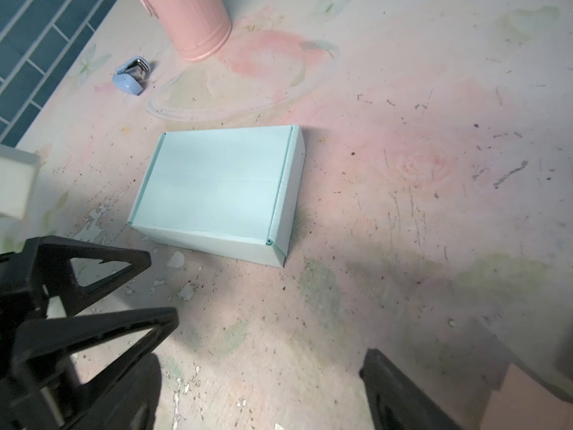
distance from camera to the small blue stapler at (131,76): 0.373 meters
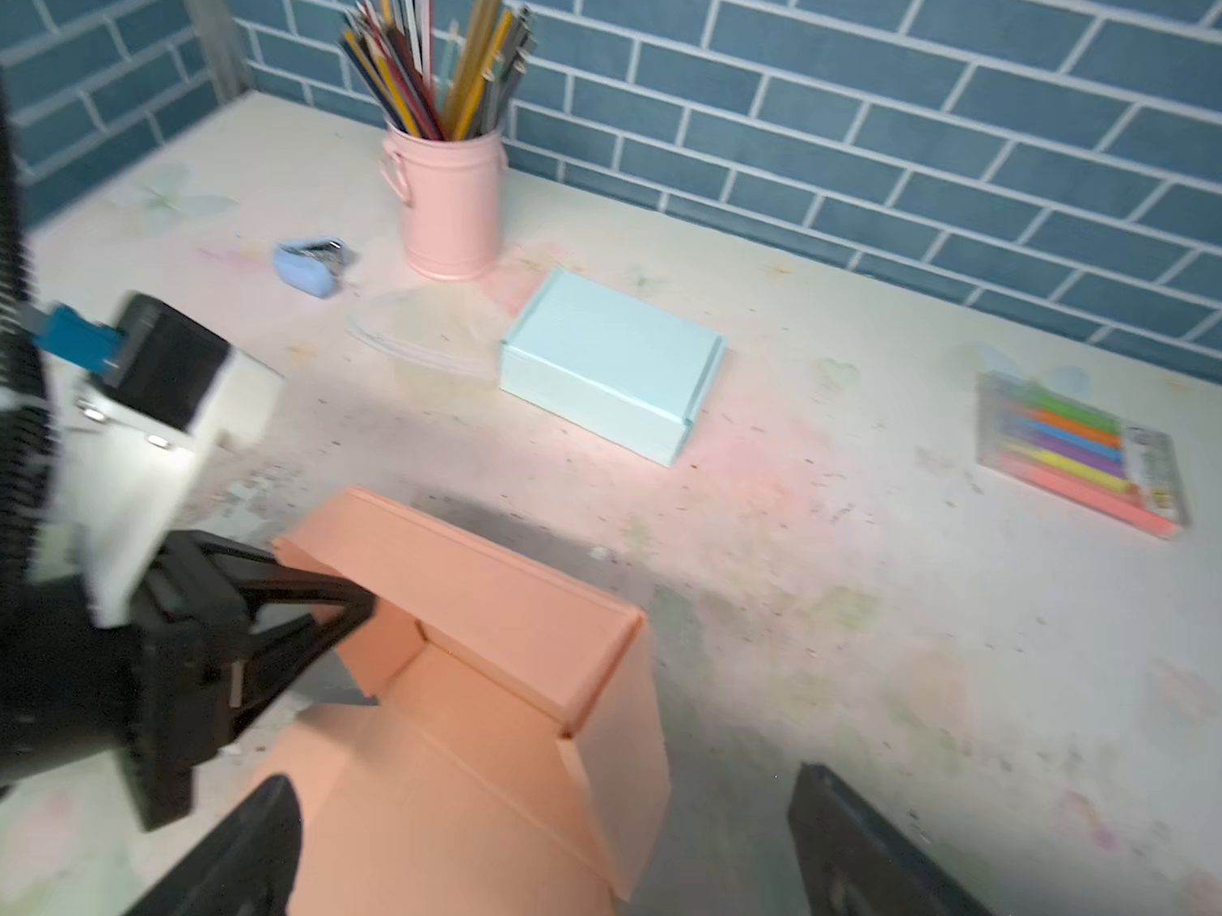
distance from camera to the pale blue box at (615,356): 0.416 meters
